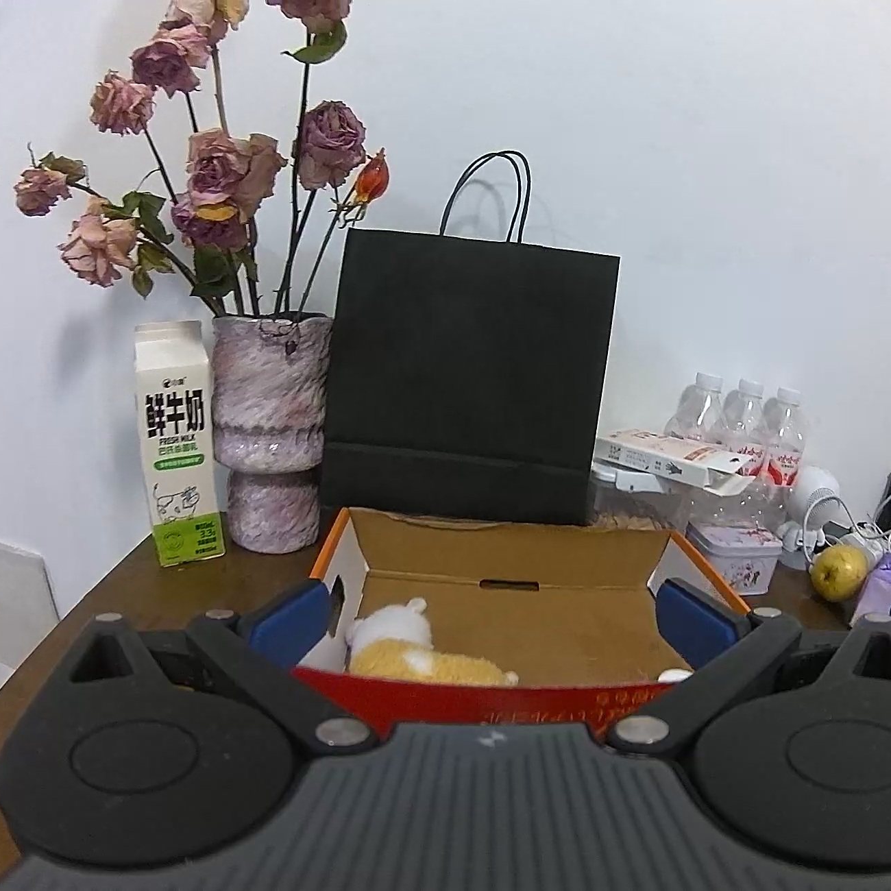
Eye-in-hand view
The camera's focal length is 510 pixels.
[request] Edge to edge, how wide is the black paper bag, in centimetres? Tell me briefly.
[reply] 25.0 centimeters or so.
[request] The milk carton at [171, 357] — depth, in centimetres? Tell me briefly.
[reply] That's 39.5 centimeters.
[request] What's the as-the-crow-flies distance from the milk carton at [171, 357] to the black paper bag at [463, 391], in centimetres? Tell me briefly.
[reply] About 27.8 centimeters apart.
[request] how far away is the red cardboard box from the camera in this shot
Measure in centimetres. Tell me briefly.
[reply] I'd estimate 47.5 centimeters.
